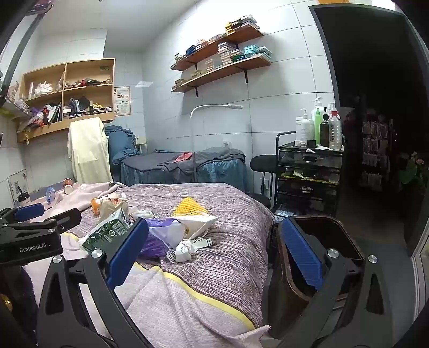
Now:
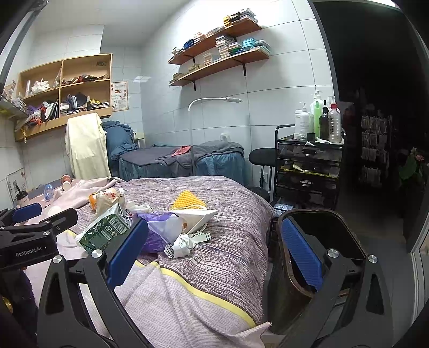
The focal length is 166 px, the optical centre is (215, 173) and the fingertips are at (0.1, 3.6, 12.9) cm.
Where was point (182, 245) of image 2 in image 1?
[184, 250]
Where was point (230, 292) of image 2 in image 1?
[230, 296]
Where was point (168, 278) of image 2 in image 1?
[170, 282]
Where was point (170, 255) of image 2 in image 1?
[172, 259]
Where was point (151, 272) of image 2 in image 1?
[153, 276]
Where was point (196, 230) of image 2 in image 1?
[197, 235]
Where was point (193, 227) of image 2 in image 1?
[195, 233]
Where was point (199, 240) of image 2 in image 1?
[200, 246]
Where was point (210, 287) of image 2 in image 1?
[211, 290]
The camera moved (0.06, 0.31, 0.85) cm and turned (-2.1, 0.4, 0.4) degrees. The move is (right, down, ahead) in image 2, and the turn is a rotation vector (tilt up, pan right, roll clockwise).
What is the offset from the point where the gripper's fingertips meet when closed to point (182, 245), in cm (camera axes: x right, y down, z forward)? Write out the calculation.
Same point in image 1: (184, 250)
Lens distortion: small
Corrected for the turn = (184, 250) rotated by (2.1, -0.4, -0.4) degrees = (184, 243)
Shift in x = 184 - 182 = 2 px, too small to triangulate
Depth by eye ≈ 23.3 cm
Right of the camera ≈ -5.0 cm
Down from the camera ≈ 11.1 cm
From the fingertips = (right, down, depth) - fingertips = (-5.0, 11.1, 23.3) - (0.1, 3.6, 12.9) = (-5.1, 7.5, 10.4) cm
Would closing now pinch that exact spot? no
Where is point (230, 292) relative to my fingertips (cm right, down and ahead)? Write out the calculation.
Same point in image 1: (230, 296)
Lens distortion: too large to triangulate
Depth by eye ≈ 17.4 cm
Right of the camera ≈ 1.9 cm
Down from the camera ≈ 15.7 cm
From the fingertips = (right, down, depth) - fingertips = (1.9, 15.7, 17.4) - (0.1, 3.6, 12.9) = (1.8, 12.1, 4.5) cm
Would closing now pinch that exact spot? no
